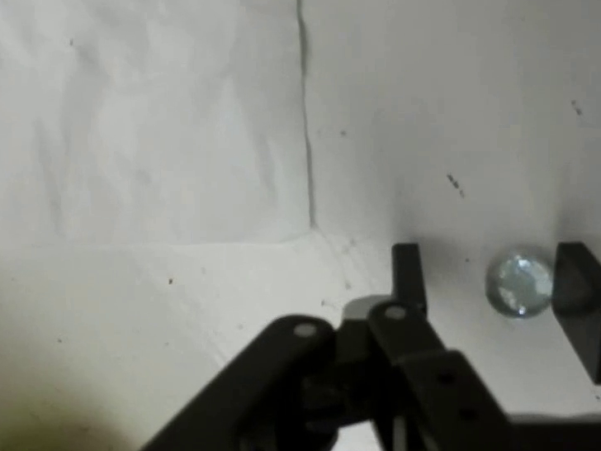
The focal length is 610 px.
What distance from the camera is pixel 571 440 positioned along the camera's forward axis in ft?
0.29

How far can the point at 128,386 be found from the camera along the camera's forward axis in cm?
20.2

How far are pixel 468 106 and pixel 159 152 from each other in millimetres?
84

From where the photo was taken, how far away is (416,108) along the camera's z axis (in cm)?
15.8

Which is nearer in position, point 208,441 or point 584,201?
point 208,441

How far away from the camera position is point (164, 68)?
0.531 feet

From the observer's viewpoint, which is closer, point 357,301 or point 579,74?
point 579,74

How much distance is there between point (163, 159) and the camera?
17.1 centimetres

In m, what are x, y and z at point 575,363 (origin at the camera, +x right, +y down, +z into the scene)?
(0.086, 0.043, 0.181)

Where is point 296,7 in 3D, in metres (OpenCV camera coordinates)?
(-0.001, -0.055, 0.152)

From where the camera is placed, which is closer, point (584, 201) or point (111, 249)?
point (584, 201)

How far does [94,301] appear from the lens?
192 mm

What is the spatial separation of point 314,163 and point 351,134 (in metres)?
0.01

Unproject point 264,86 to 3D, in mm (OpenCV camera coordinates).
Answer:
(-9, -37, 160)

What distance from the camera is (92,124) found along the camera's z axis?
0.557 feet

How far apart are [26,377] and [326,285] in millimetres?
100

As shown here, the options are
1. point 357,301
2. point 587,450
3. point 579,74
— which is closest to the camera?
point 587,450

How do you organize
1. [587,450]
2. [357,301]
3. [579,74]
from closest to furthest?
[587,450]
[579,74]
[357,301]

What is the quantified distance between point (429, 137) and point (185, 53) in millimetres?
67

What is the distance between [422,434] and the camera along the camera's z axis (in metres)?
0.09

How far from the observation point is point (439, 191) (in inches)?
6.53

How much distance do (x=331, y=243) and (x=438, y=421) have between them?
93 mm

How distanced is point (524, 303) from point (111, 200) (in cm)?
12.1
